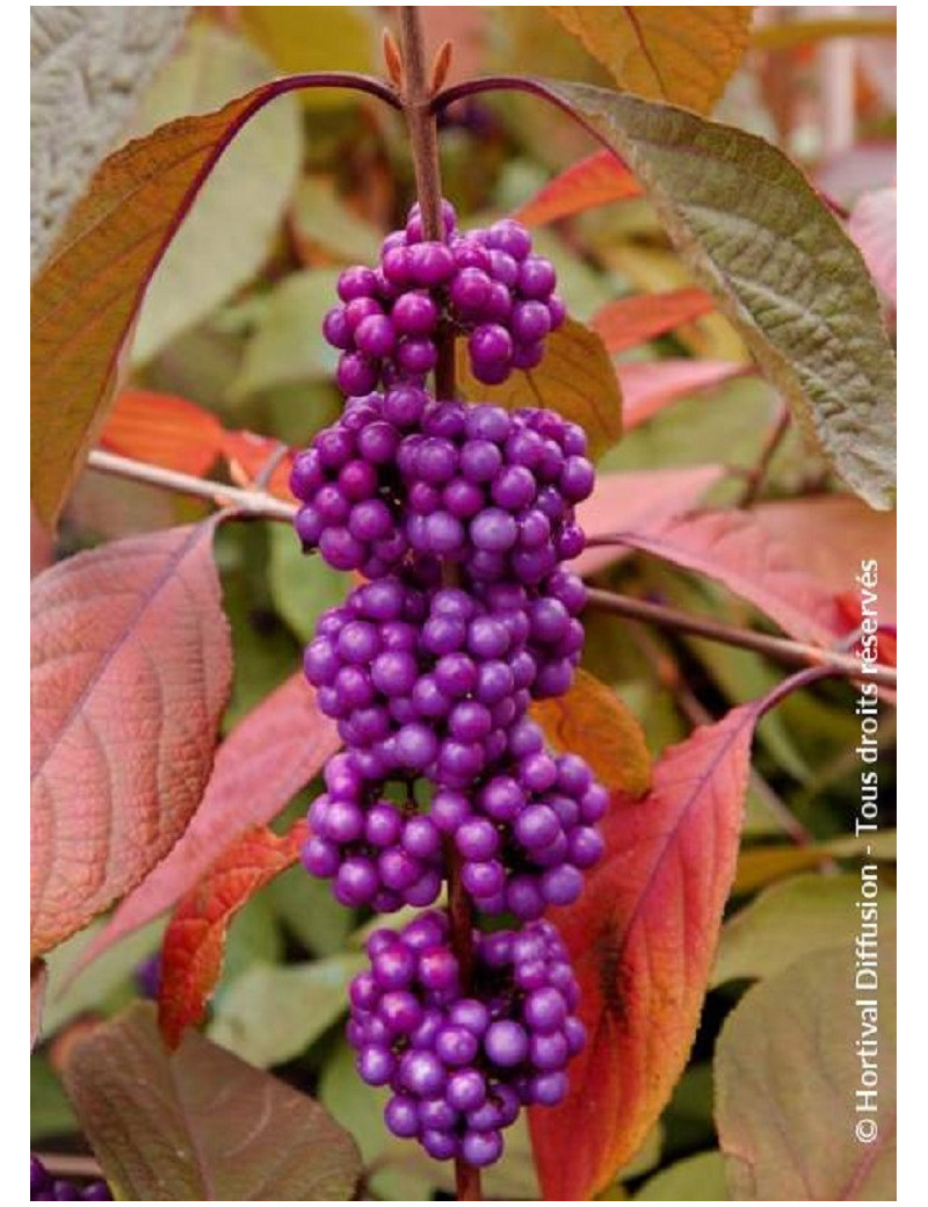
The camera is separated from the spot at pixel <397, 1024> by twenty-three centimetres.
The camera is separated from the red leaf at <645, 956> by twenty-six centimetres.
The camera is separated from the drooping berry bunch at <450, 686> by twenty-two centimetres.
The camera is separated from the reddish stem at <442, 378> by twenty-three centimetres.
The camera is separated from the leaf at <122, 715> by twenty-five centimetres.
The camera is separated from the spot at pixel <451, 843> by twenty-three centimetres.
